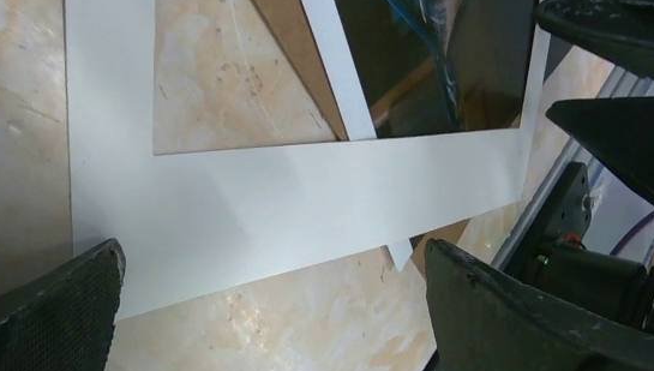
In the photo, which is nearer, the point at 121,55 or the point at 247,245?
the point at 121,55

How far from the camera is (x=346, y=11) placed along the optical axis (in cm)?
20.0

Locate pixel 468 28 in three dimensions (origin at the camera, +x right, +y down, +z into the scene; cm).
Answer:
(7.0, -7.9, 26.9)

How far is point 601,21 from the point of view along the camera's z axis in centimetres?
24.7

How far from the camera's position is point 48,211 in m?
0.131

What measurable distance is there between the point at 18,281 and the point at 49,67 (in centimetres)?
5.6

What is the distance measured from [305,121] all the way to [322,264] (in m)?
0.063

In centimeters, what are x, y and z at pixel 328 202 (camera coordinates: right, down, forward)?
(0.0, 0.7, 21.4)

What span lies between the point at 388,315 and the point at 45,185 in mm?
186

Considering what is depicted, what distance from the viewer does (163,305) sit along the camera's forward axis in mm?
164

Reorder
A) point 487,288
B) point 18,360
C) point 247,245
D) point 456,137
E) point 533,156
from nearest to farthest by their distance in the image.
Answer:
point 18,360 → point 487,288 → point 247,245 → point 456,137 → point 533,156

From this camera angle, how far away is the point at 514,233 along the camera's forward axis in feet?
1.207

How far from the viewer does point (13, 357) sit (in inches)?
3.20

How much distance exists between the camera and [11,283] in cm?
12.7

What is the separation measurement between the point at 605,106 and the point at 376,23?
0.628 feet

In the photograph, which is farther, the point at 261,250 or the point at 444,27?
the point at 444,27

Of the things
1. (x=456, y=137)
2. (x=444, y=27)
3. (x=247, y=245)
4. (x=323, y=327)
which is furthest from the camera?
(x=456, y=137)

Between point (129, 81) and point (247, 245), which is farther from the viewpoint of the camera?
point (247, 245)

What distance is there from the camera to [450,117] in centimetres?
27.3

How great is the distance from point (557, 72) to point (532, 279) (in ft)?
0.462

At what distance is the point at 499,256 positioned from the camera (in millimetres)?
358

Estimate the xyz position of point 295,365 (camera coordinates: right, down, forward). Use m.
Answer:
(-0.014, 0.077, 0.221)

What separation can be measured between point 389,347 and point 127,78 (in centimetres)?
19.7
